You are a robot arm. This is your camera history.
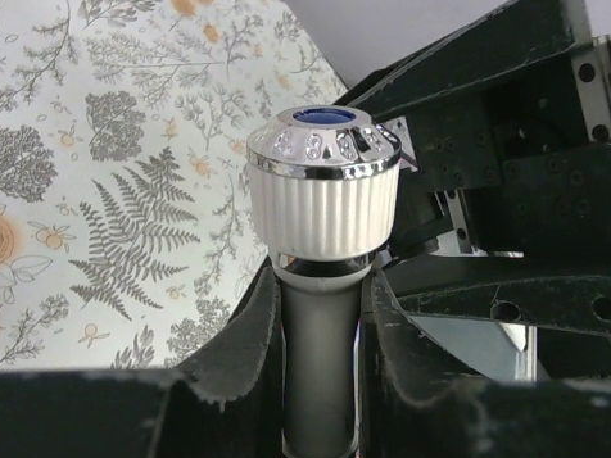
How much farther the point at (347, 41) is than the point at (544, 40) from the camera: 0.60 m.
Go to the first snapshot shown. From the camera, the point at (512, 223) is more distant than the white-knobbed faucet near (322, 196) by 0.09 m.
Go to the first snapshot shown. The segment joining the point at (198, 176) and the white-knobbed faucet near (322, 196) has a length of 0.38 m.
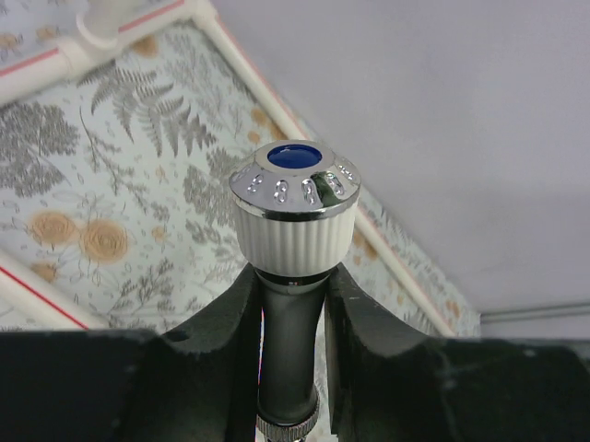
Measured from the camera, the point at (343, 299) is 0.10 m away.
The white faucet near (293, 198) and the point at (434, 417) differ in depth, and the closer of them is the point at (434, 417).
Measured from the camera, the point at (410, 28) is 0.45 m away.
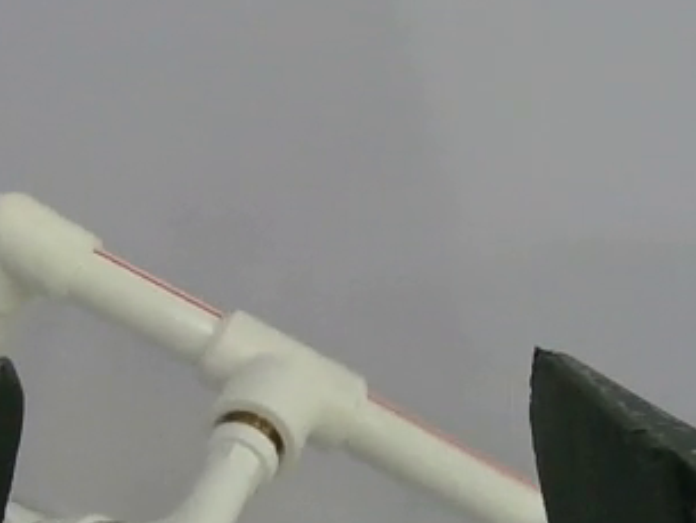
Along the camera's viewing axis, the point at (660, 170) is 0.59 m out.
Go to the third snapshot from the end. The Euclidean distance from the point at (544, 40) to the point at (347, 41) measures 0.64 m.
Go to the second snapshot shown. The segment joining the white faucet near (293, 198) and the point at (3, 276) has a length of 0.27 m.
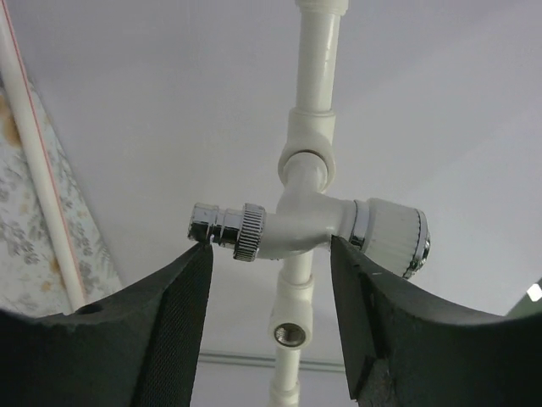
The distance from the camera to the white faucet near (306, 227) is 0.15 m.
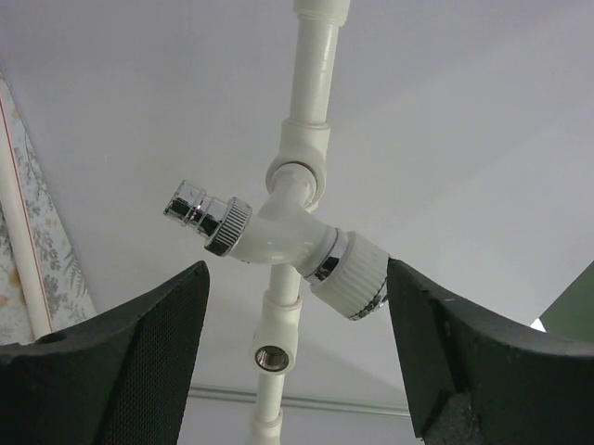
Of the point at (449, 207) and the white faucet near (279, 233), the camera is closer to the white faucet near (279, 233).
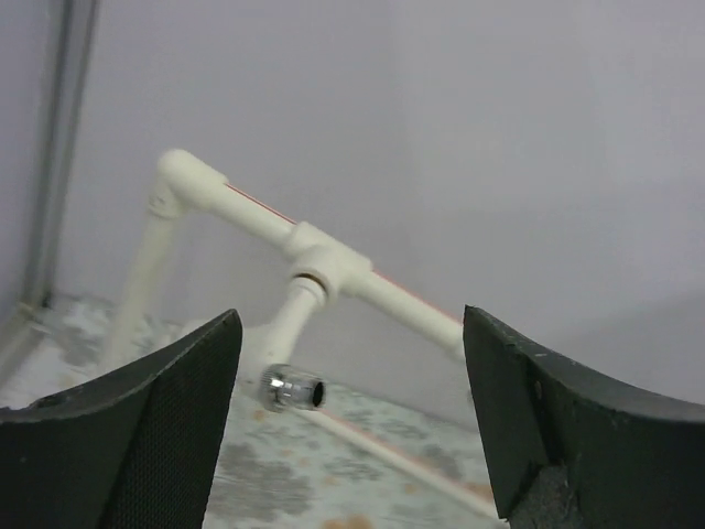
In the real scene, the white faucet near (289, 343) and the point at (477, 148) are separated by 0.39 m, point to point.
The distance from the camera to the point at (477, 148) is 0.53 m.
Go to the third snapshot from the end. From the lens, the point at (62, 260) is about 0.55 m away.
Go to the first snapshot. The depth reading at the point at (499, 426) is 0.03 m.
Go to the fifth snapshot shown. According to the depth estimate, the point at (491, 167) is 0.53 m from the camera.
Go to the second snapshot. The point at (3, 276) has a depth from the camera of 0.26 m.
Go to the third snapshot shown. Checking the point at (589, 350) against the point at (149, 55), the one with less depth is the point at (149, 55).
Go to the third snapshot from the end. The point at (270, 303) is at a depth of 0.83 m.
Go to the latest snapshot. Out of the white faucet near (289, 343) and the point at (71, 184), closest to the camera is the white faucet near (289, 343).
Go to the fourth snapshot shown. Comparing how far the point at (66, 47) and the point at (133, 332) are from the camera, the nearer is the point at (133, 332).
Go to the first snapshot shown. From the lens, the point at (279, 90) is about 0.60 m away.
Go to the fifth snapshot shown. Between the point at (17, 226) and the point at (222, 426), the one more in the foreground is the point at (17, 226).
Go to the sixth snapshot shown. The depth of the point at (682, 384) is 0.80 m.
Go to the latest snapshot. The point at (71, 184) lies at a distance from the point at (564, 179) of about 0.63 m.
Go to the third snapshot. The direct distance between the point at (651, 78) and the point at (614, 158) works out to 0.05 m.
